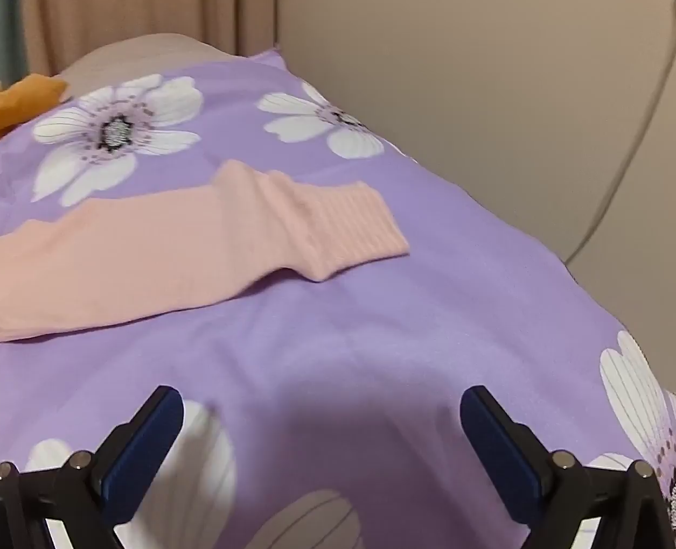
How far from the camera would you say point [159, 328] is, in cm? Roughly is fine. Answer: approximately 14 centimeters
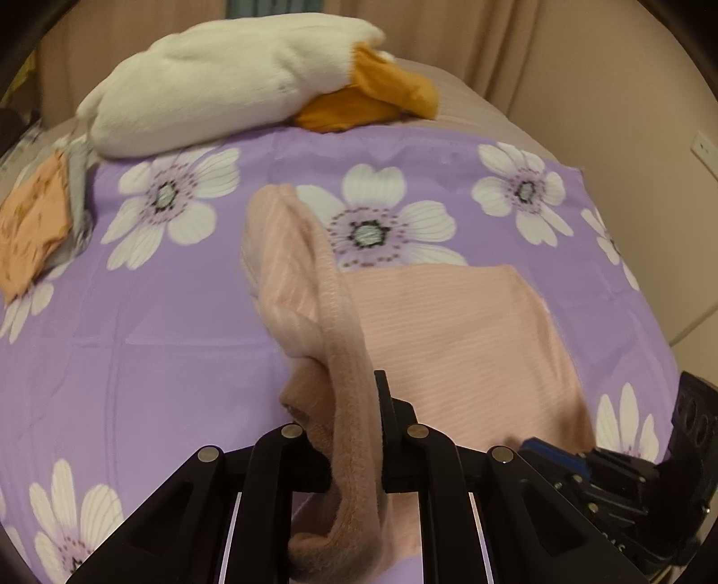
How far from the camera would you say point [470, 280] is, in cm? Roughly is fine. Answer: approximately 28 centimeters
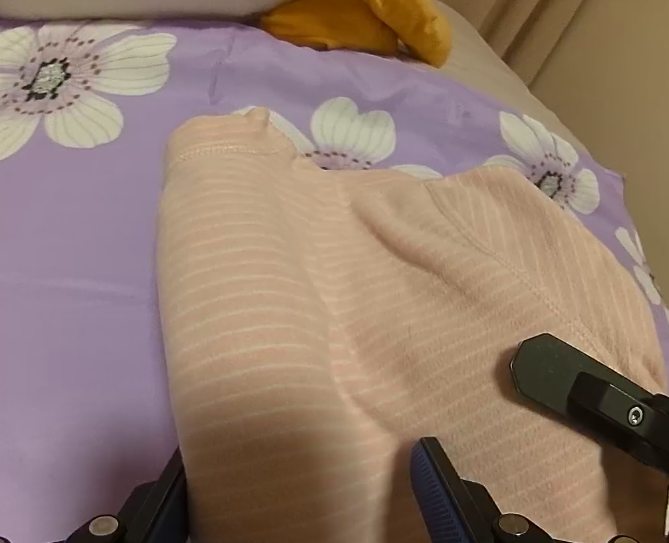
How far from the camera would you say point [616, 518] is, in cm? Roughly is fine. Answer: approximately 9 centimeters
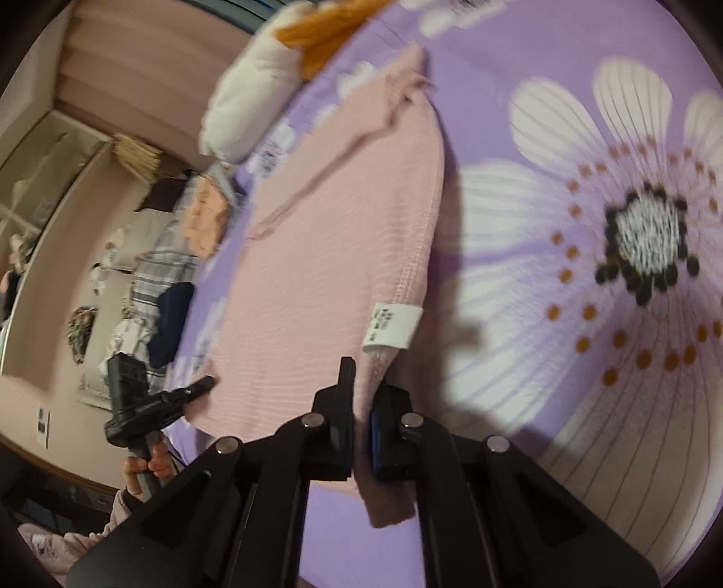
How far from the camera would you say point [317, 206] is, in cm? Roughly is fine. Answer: approximately 28 centimeters
